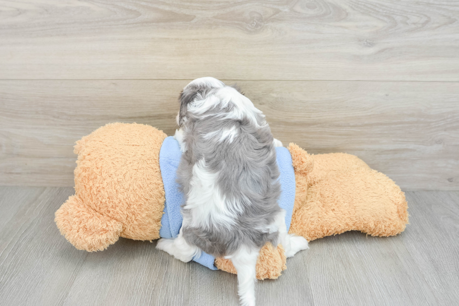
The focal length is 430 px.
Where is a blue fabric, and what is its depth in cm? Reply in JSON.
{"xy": [178, 197], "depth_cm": 60.7}
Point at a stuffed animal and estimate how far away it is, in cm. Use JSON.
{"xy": [153, 196], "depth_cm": 60.2}
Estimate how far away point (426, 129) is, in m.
0.74
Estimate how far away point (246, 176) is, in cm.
55.5
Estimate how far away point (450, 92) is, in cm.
71.6
